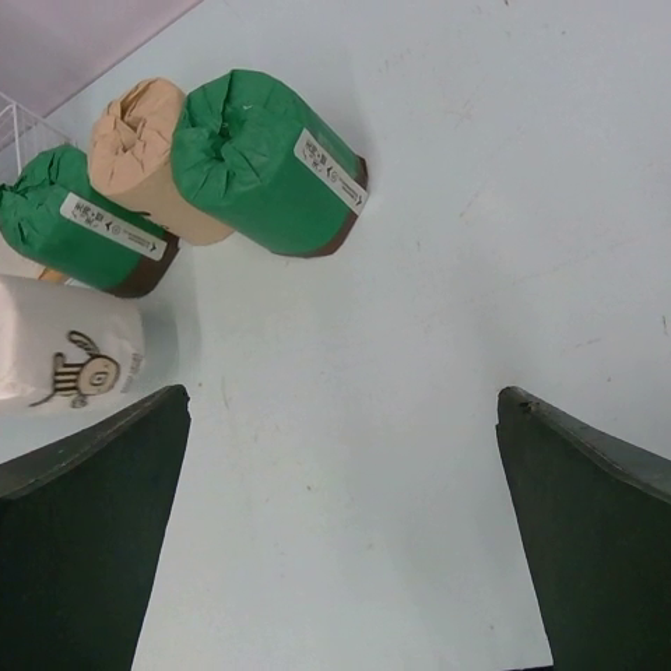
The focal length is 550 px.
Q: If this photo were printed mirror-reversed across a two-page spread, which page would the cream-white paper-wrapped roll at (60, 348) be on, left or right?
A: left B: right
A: B
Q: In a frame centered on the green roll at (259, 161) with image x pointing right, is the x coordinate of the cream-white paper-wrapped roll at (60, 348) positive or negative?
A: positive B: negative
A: B
